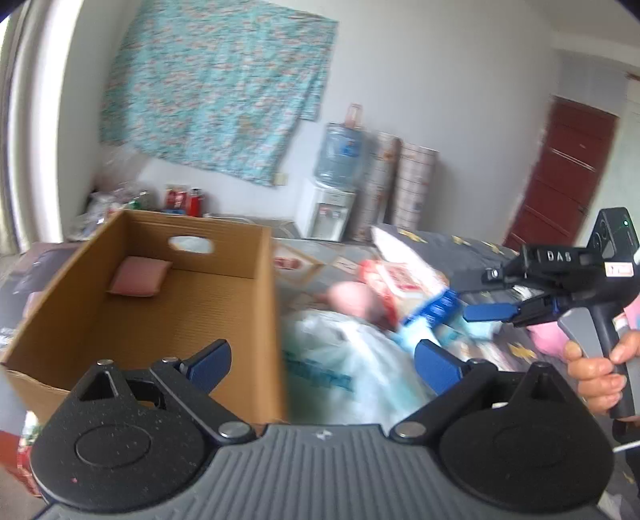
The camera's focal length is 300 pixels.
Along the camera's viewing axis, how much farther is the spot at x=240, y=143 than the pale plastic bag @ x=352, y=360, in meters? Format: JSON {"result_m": 1.42}
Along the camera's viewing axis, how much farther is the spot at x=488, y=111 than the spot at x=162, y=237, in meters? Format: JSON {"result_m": 1.48}
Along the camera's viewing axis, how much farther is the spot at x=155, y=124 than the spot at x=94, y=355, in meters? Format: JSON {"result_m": 1.20}
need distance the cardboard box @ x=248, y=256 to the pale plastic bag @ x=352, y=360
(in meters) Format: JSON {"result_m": 0.30}
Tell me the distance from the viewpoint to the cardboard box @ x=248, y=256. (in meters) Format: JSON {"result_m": 0.53}
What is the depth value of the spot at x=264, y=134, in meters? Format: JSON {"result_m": 1.74}
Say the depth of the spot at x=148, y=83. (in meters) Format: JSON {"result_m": 1.35}
